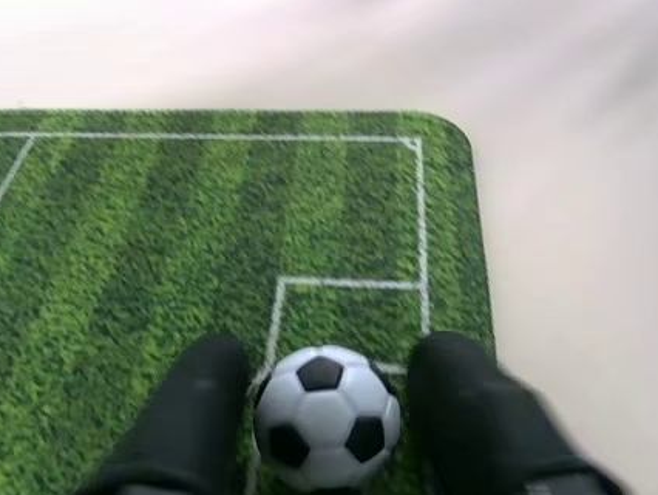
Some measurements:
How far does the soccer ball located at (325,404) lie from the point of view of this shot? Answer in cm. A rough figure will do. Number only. 8
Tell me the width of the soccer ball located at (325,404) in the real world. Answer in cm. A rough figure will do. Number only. 2
